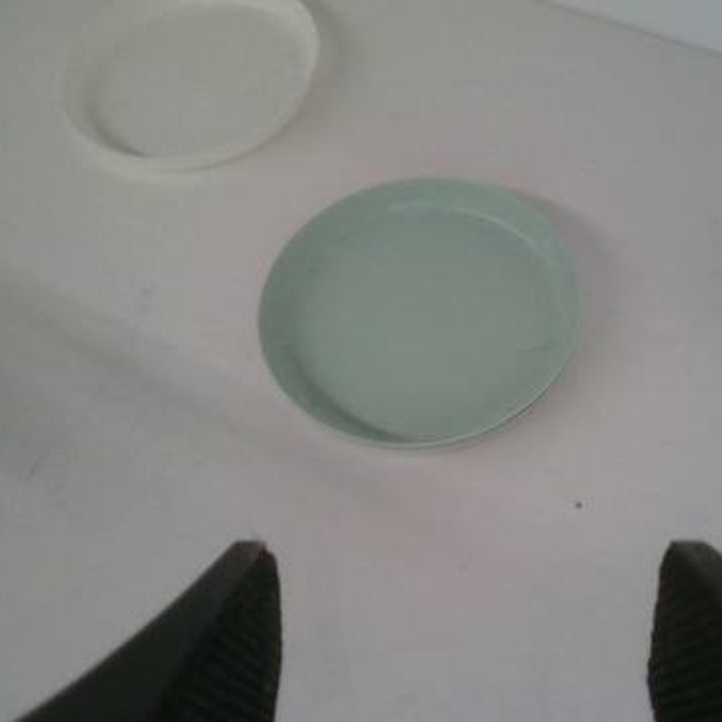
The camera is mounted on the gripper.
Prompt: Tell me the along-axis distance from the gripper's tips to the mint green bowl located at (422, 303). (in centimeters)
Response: 41

